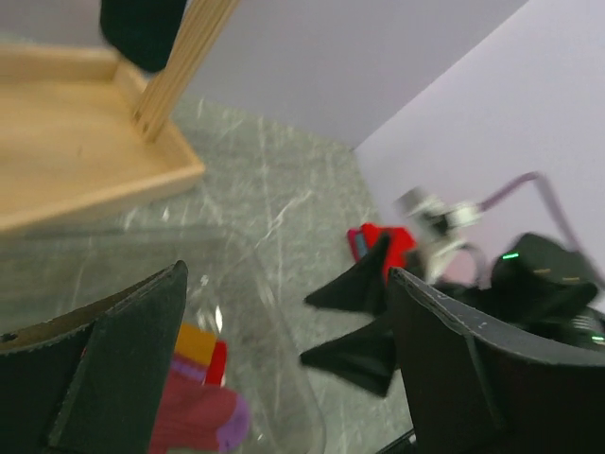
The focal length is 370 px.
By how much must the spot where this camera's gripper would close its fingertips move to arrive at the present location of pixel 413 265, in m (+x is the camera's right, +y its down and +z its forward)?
(0.109, 0.015, 0.190)

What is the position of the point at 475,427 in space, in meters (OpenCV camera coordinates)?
(0.035, 0.040, 0.074)

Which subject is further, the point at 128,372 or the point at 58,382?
the point at 128,372

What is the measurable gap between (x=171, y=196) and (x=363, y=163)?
26.03 inches

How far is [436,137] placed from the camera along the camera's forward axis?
932 mm

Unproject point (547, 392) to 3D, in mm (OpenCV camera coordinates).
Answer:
(35, 23, 53)

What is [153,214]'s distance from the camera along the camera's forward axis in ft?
1.767

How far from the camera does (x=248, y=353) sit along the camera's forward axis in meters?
0.526

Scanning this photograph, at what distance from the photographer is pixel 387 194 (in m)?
1.027

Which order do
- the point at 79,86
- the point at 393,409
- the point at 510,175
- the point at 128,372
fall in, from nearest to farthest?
1. the point at 128,372
2. the point at 79,86
3. the point at 393,409
4. the point at 510,175

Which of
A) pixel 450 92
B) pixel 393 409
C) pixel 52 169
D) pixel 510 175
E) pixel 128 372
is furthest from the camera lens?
pixel 450 92

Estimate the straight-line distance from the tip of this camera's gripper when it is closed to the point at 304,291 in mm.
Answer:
524

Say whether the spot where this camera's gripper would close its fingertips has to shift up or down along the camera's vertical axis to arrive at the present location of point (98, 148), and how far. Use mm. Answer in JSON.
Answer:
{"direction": "up", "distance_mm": 132}

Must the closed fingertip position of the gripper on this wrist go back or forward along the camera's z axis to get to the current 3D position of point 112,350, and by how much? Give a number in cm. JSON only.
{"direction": "back", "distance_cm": 5.8}

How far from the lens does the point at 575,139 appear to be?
725mm

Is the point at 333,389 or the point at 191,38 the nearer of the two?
the point at 191,38

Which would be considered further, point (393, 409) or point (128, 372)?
point (393, 409)

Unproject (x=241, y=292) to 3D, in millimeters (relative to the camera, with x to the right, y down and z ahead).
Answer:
(-92, 98, 573)

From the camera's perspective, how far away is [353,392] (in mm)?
620

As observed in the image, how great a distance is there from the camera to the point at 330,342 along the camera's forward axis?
31.7 centimetres

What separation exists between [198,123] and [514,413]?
0.719 m

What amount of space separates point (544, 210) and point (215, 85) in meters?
0.721

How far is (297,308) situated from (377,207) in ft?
1.577

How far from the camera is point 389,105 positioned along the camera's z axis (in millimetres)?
975

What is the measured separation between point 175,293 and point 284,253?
544 mm

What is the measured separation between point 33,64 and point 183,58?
7.96 inches

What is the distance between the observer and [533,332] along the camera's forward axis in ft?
1.045
